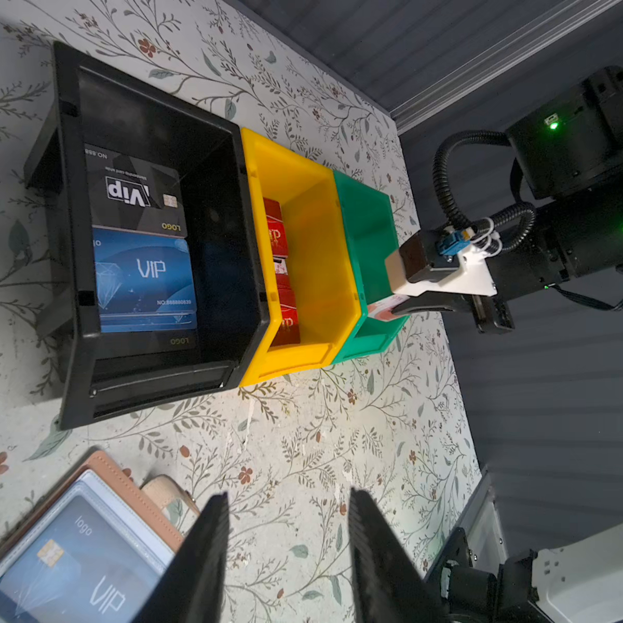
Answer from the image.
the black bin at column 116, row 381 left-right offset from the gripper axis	0.095 m left
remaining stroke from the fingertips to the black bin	0.095 m
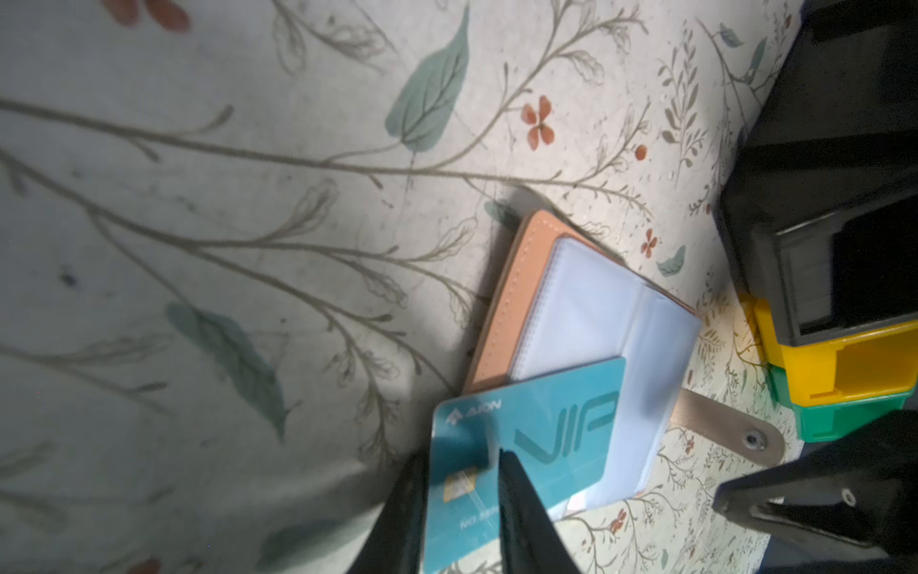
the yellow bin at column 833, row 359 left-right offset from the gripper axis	0.267 m right
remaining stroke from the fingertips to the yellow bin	0.119 m
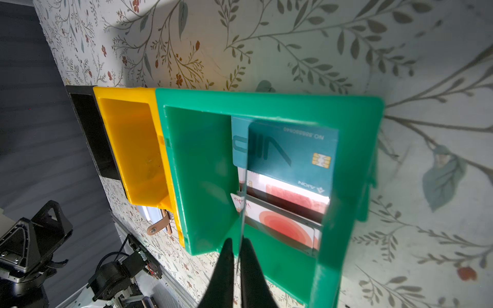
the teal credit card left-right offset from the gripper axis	0.039 m right
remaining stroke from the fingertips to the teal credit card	0.060 m
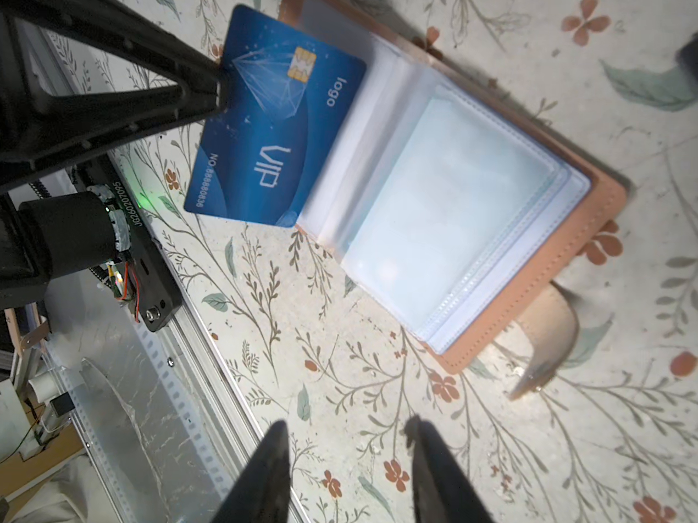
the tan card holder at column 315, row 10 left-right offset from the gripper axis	0.021 m left
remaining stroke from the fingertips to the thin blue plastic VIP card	0.083 m
